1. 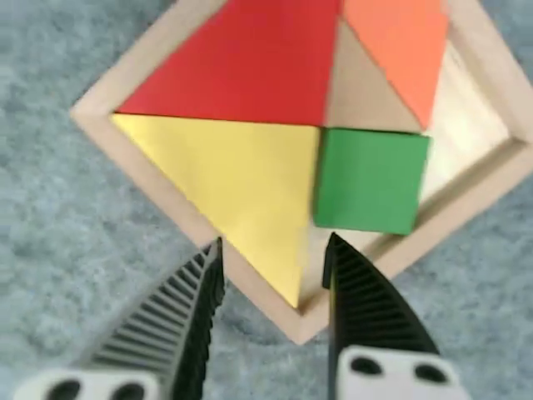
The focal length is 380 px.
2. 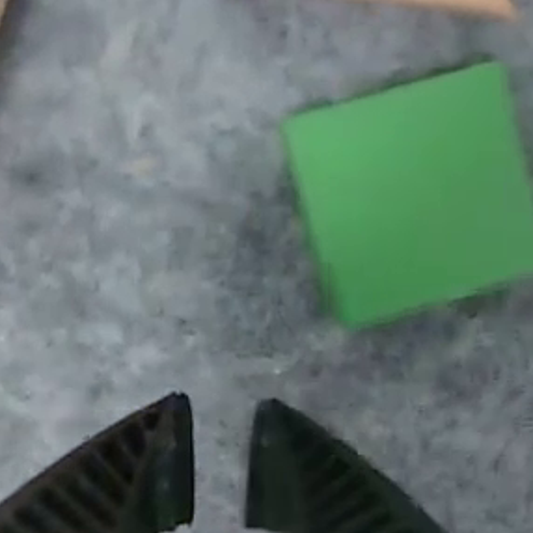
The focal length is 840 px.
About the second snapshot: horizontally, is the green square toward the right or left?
right

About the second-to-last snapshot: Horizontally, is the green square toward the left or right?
right

